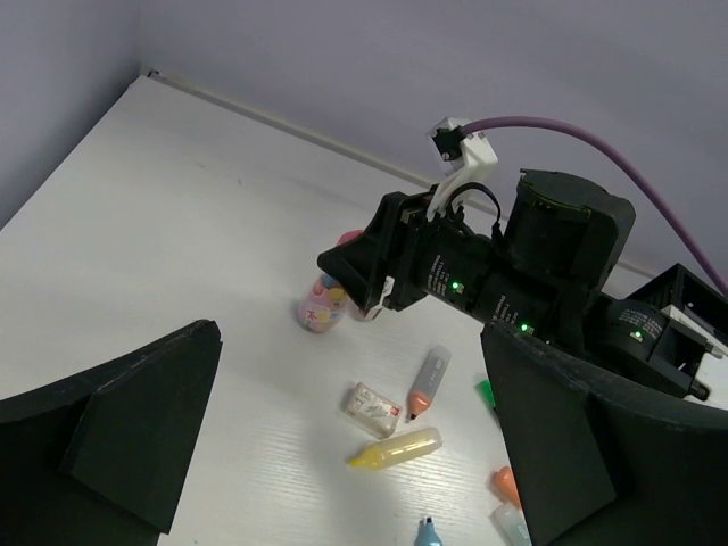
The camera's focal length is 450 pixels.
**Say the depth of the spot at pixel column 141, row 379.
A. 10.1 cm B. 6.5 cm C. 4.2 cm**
A. 10.1 cm

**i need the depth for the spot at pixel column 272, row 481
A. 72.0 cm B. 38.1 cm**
B. 38.1 cm

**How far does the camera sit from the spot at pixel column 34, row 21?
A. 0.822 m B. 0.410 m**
B. 0.410 m

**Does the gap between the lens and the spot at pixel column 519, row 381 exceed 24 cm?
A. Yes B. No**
B. No

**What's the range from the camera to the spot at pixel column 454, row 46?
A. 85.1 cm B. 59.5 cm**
B. 59.5 cm

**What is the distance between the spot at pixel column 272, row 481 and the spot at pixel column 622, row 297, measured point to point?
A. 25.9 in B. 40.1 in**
A. 25.9 in

